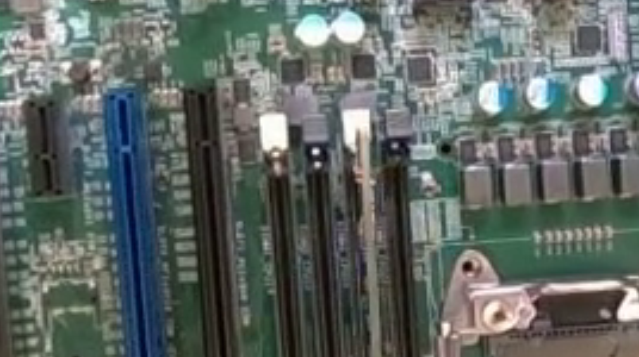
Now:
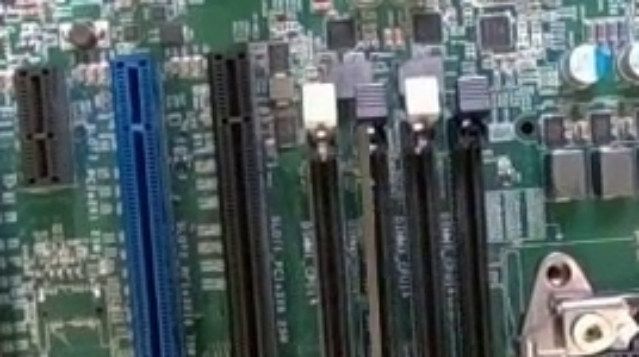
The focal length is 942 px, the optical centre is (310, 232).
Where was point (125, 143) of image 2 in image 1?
[115, 162]
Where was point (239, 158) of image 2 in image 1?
[209, 173]
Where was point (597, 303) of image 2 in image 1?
[502, 291]
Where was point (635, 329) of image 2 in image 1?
[534, 313]
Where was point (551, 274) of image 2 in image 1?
[466, 268]
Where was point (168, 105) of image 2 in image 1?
[150, 130]
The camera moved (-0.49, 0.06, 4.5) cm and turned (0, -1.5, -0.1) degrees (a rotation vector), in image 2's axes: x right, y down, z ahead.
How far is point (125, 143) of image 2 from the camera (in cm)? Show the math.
In image 1: (115, 162)
Lens distortion: small
Without the rotation = (115, 162) rotated by (0, 1.5, 0.1) degrees = (141, 162)
Shift in y = 162 − 143 = 19 px
Pixels from centre = 162 − 232 = -70 px
Depth = (focal length × move down − pixels from centre × move ahead) ÷ shift = (942 × 0.06 − (-70) × 4.5) ÷ 19 = (56.52 − (-315)) ÷ 19 = 371.52 ÷ 19 = 19.6 cm
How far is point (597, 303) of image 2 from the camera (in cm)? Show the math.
In image 1: (502, 291)
Lens distortion: small
Without the rotation = (502, 291) rotated by (0, 1.5, 0.1) degrees = (528, 292)
Shift in x = 528 − 597 = -69 px
Pixels from centre = 528 − 310 = 218 px
Depth = (focal length × move right − pixels from centre × move ahead) ÷ shift = (942 × (-0.49) − 218 × 4.5) ÷ (-69) = (-461.58 − 981) ÷ (-69) = -1442.58 ÷ (-69) = 20.9 cm
